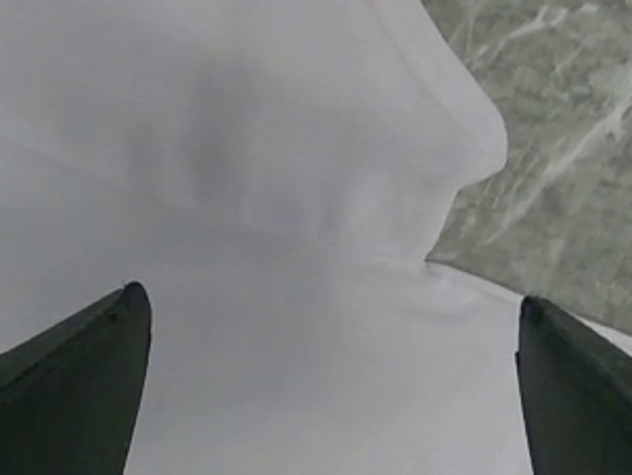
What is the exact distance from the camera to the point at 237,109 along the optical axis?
0.253 m

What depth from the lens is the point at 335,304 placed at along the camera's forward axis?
0.938ft

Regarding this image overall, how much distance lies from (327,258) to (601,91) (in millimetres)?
129

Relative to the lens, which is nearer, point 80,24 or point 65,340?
point 65,340

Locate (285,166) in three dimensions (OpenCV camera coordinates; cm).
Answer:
(-0.9, -2.3, 26.5)

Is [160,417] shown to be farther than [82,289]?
Yes

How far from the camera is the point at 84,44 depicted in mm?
230

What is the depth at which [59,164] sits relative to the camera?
0.772 feet

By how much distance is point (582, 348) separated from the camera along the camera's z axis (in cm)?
11.3

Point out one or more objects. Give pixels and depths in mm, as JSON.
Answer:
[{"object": "white cloth", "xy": [116, 86], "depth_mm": 236}]

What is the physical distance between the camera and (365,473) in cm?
31.1

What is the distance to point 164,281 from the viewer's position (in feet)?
0.846

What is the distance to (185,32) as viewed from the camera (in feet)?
0.786

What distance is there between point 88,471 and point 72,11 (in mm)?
145

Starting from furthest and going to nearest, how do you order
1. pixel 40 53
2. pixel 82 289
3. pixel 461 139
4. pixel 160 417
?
1. pixel 461 139
2. pixel 160 417
3. pixel 82 289
4. pixel 40 53

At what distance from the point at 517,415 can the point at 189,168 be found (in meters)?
0.177

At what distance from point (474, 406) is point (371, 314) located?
6.7 cm

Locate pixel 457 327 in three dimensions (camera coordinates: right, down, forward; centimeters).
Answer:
(5.4, 3.4, 31.1)
